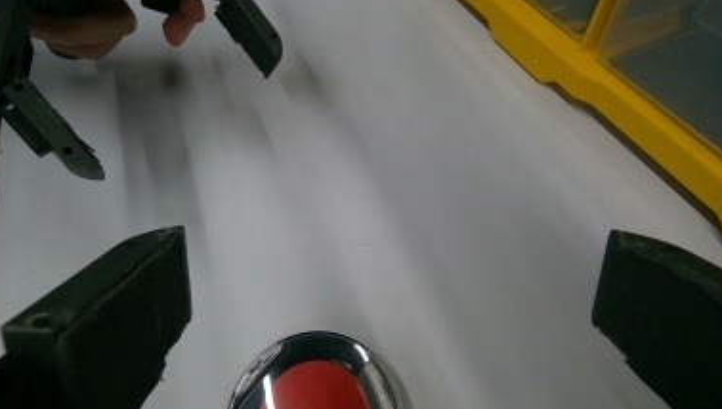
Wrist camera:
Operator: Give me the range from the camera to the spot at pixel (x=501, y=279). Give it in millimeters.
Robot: Estimated at 177 mm.
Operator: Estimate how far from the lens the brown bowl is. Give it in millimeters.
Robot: The camera can't see the brown bowl from here.
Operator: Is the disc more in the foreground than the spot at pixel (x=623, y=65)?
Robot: yes
